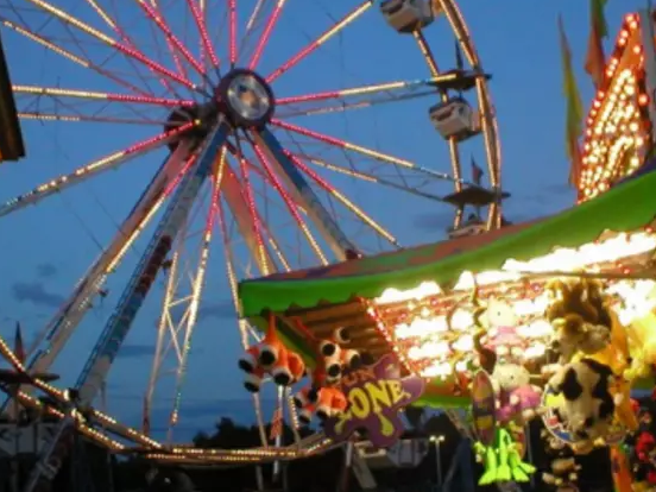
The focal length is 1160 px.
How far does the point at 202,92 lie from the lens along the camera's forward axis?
59.9ft

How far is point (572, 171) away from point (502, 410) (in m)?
3.33

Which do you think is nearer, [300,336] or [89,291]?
[300,336]

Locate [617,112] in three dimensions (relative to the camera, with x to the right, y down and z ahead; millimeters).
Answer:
(2076, -963, 8454)

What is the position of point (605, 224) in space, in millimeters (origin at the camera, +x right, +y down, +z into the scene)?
(1364, -110, 5808)

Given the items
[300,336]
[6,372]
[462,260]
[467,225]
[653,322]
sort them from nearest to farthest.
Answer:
[462,260], [653,322], [300,336], [6,372], [467,225]

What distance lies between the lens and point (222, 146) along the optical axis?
1829cm

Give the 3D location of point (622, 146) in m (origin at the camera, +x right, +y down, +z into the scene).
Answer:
(2.09, -0.71, 8.38)

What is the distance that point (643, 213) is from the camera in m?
5.61

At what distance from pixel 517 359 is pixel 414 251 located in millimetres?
2667

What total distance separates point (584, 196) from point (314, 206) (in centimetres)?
868

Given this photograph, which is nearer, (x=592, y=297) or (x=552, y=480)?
(x=592, y=297)

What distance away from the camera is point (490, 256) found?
638cm

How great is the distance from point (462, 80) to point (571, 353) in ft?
45.5

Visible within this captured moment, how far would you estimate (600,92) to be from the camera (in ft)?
30.1

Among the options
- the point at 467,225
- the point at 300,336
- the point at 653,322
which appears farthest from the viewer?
the point at 467,225

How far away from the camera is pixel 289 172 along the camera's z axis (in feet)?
62.4

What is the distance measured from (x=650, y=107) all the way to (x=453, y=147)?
1435 centimetres

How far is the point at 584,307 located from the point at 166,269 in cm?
1040

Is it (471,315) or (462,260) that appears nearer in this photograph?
(462,260)

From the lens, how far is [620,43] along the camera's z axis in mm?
7896

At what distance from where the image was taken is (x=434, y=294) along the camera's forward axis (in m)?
9.30

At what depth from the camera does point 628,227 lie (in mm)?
5687
